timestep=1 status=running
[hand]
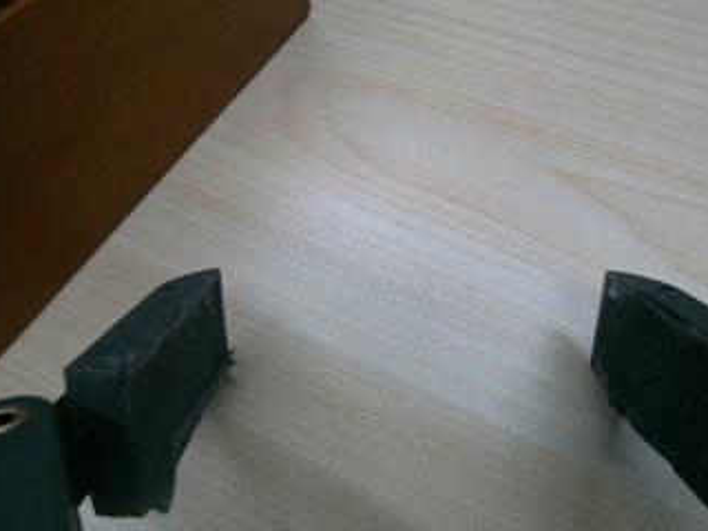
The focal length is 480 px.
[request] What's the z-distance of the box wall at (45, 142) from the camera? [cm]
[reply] 10 centimetres
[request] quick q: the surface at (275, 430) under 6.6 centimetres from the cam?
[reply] no
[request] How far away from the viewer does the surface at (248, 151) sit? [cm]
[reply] 13 centimetres
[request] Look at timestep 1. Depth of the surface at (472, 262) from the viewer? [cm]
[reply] 12 centimetres
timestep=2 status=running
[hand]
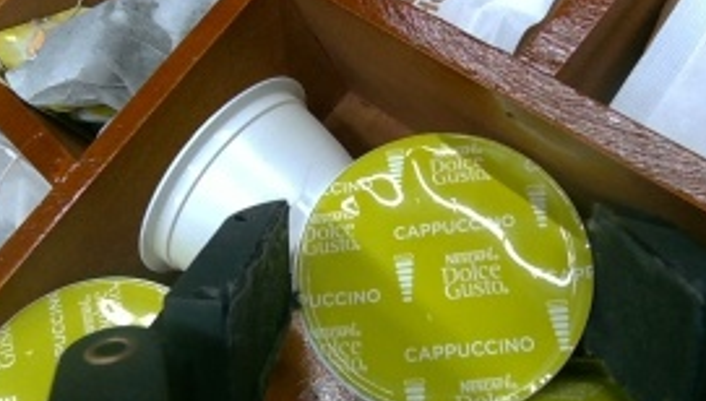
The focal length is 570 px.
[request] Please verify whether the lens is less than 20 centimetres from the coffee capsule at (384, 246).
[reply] yes
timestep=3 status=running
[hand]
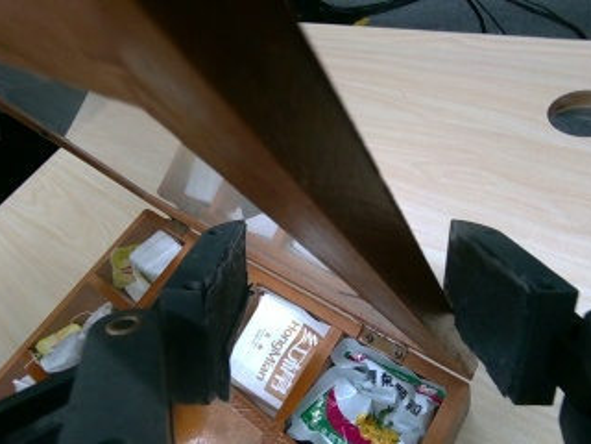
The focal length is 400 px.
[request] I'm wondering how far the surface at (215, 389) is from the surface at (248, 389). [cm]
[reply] 16 centimetres
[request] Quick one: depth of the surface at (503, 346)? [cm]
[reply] 7 centimetres
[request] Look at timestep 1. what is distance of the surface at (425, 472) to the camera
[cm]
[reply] 9 centimetres
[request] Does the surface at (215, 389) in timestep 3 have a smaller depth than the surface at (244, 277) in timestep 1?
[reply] yes
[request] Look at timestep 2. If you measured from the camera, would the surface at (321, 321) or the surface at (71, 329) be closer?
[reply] the surface at (321, 321)
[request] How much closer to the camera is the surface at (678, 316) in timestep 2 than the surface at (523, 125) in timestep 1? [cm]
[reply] 7 centimetres
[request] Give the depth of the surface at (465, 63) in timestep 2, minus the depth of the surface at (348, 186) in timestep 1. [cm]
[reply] -3 centimetres
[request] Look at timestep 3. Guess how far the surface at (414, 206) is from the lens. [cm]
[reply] 30 centimetres
